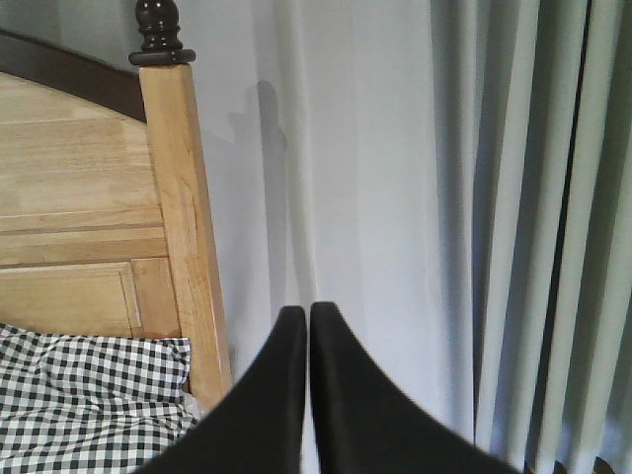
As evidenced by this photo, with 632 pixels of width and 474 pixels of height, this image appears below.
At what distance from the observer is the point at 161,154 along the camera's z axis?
0.734 metres

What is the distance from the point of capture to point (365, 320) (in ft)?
3.019

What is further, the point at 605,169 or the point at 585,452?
the point at 585,452

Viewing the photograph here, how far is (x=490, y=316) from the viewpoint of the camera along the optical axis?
1015mm

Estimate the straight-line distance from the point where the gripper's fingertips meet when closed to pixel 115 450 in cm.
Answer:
66.6

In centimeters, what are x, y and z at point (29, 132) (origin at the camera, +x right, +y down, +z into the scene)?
(-38.0, -11.4, 67.6)

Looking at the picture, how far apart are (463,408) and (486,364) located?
118mm

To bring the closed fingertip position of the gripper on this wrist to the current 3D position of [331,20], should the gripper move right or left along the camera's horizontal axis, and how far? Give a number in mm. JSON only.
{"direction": "right", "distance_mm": 39}

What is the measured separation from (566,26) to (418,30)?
27.7cm

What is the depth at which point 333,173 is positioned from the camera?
33.22 inches

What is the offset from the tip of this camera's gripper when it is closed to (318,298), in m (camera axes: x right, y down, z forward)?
(0.021, 0.115, 0.734)

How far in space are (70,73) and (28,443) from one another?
1.663 ft

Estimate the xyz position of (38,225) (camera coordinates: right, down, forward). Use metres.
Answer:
(-0.429, 0.015, 0.787)

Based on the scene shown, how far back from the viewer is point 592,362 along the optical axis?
1067 mm

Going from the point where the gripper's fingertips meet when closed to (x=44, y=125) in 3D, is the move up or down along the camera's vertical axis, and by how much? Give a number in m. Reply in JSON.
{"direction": "up", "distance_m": 0.154}

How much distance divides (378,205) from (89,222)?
485 mm

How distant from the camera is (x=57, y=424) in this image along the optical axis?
2.314 ft

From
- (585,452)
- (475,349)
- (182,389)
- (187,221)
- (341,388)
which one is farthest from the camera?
(585,452)

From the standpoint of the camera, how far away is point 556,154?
0.921 meters

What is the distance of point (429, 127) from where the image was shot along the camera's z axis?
0.830 metres

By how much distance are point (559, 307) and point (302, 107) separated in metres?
0.667

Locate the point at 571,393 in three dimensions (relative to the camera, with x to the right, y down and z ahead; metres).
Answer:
(0.607, 0.407, 1.133)

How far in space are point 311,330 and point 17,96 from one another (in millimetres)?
710

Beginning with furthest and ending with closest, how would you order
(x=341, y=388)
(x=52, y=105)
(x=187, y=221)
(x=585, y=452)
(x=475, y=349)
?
1. (x=585, y=452)
2. (x=475, y=349)
3. (x=187, y=221)
4. (x=52, y=105)
5. (x=341, y=388)

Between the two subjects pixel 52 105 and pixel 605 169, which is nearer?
pixel 52 105

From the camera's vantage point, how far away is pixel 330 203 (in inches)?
33.41

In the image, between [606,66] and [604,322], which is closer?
[606,66]
